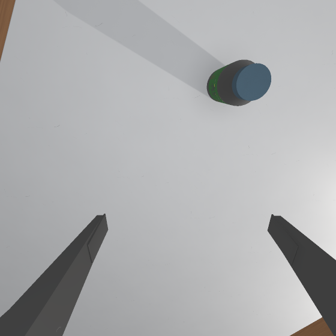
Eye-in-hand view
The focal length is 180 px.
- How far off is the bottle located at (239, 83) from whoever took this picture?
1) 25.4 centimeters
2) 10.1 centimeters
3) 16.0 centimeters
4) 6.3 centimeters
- 3
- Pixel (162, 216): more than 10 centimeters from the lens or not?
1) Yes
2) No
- 1
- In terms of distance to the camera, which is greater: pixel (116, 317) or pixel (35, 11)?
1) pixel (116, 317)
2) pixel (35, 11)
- 1
